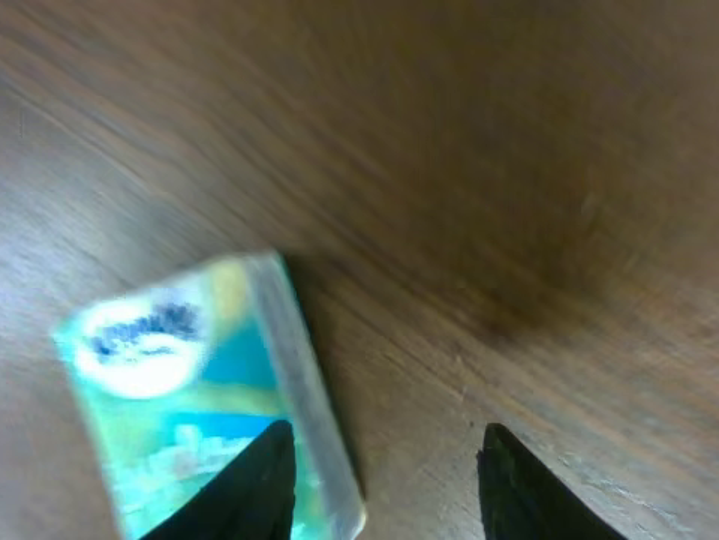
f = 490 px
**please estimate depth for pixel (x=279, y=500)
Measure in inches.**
Roughly 3.3 in.

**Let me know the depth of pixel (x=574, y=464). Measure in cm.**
Roughly 11.9 cm.

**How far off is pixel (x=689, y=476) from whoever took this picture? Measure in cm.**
Roughly 11.2 cm.

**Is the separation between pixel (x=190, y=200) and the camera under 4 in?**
No.

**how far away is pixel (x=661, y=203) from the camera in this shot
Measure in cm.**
Roughly 10.9 cm.

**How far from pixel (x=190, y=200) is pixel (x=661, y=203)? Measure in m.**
Roughly 0.123 m.

